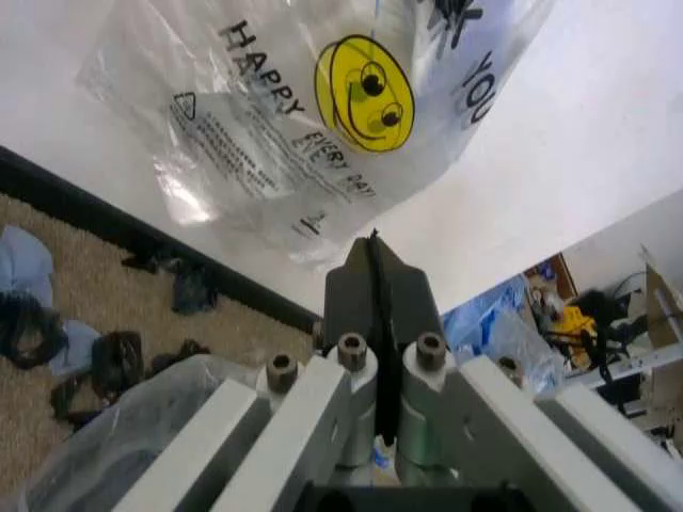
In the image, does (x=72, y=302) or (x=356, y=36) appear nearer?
(x=356, y=36)

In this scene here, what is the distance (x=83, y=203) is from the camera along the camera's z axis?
0.41 metres

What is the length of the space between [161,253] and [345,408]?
469mm

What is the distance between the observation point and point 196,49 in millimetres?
253

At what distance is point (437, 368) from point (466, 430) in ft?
0.05

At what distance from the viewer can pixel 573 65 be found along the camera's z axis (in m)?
0.37

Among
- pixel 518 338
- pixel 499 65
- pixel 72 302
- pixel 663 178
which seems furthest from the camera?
pixel 518 338

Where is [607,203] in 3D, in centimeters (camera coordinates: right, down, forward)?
(43.8, -7.2, 56.0)

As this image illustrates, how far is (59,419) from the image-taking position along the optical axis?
0.36 meters

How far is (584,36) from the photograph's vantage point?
35.1 cm

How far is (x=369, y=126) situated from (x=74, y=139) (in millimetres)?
307

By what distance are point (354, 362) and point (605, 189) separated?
24.03 inches

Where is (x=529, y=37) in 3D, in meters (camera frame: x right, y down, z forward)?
(0.179, -0.157, 0.322)

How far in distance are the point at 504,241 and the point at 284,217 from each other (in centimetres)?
40.8

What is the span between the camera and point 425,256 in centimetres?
59.5

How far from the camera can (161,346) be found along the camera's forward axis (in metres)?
0.47

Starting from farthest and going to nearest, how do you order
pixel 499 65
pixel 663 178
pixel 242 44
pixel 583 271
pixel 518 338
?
pixel 583 271
pixel 518 338
pixel 663 178
pixel 499 65
pixel 242 44

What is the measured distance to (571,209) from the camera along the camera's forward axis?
0.56m

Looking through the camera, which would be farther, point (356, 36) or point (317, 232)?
point (317, 232)

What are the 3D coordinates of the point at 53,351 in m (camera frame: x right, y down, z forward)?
(-0.309, 0.073, 0.373)

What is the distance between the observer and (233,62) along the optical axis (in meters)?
0.26

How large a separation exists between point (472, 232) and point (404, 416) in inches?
20.26

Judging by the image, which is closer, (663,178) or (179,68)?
(179,68)
